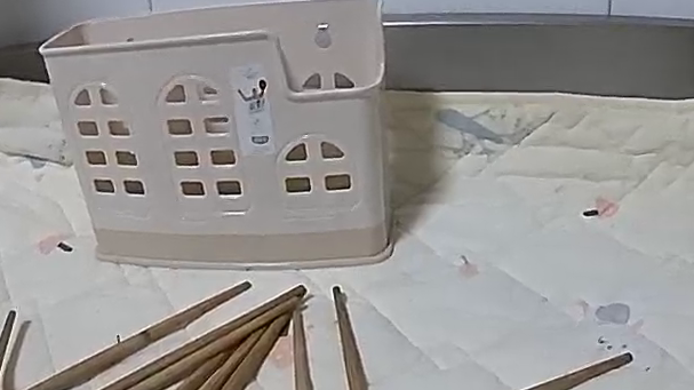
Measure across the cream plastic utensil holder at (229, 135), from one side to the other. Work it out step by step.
Real size ≈ 15.4 cm
Edge pixels: (210, 10), (224, 264)
Size in the image = sqrt((224 - 210)^2 + (264 - 10)^2) = 254 px
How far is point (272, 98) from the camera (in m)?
0.36
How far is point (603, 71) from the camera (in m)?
0.45
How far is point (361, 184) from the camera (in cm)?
39.0
